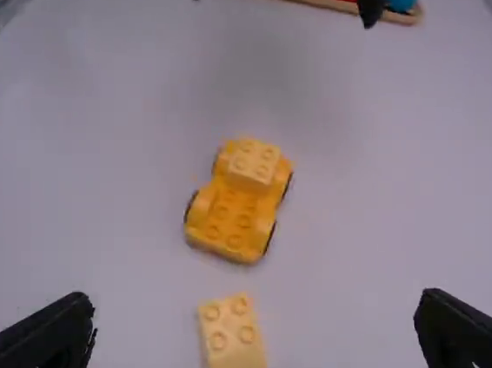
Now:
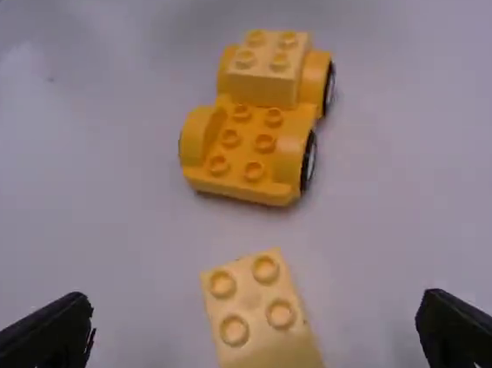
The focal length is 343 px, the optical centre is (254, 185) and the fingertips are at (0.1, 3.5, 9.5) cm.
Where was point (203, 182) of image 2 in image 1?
[202, 242]
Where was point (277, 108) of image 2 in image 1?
[254, 197]
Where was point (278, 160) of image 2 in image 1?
[253, 235]
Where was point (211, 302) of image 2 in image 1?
[205, 323]
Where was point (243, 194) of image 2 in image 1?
[226, 253]
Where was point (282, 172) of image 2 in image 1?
[254, 243]
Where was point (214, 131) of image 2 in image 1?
[212, 207]
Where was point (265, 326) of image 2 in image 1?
[237, 341]
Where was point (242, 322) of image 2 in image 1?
[223, 336]
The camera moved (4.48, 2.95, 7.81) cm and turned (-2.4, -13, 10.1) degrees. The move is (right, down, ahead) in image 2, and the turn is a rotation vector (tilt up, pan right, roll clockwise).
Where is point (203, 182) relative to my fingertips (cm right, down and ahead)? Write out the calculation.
Match in image 1: (202, 242)
Lens distortion: small
Corrected for the turn = (202, 242) rotated by (2.4, 13, -10.1) degrees = (289, 228)
Parallax in x = 289 - 203 = 86 px
Pixels from centre = 289 - 254 = 35 px
Depth = (focal length × move right - pixels from centre × move ahead) / parallax = (343 × 4.48 - 35 × 7.81) / 86 = (1536.64 - 273.35) / 86 = 1263.29 / 86 = 14.7 cm
Right of the camera = (x - centre x) × depth / focal length = (203 - 254) × 14.7 / 343 = -2.2 cm
Down from the camera = (y - centre y) × depth / focal length = (182 - 185) × 14.7 / 343 = -0.1 cm
Offset = (right, down, depth) - fingertips = (-2.2, -0.1, 14.7) - (0.1, 3.5, 9.5) = (-2.3, -3.6, 5.2) cm
Between the fingers? no
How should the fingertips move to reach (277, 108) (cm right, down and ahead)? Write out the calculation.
Match in image 1: (254, 197)
Lens distortion: small
Corrected for the turn = (254, 197) rotated by (2.4, 13, -10.1) degrees = (334, 176)
Parallax in y = 176 - 108 = 68 px
Pixels from centre = 176 - 185 = -9 px
Depth = (focal length × move down - pixels from centre × move ahead) / parallax = (343 × 2.95 - (-9) × 7.81) / 68 = (1011.85 - (-70.29)) / 68 = 1082.14 / 68 = 15.9 cm
Right of the camera = (x - centre x) × depth / focal length = (277 - 254) × 15.9 / 343 = 1.1 cm
Down from the camera = (y - centre y) × depth / focal length = (108 - 185) × 15.9 / 343 = -3.6 cm
Offset = (right, down, depth) - fingertips = (1.1, -3.6, 15.9) - (0.1, 3.5, 9.5) = (1.0, -7.1, 6.4) cm
Between the fingers? no
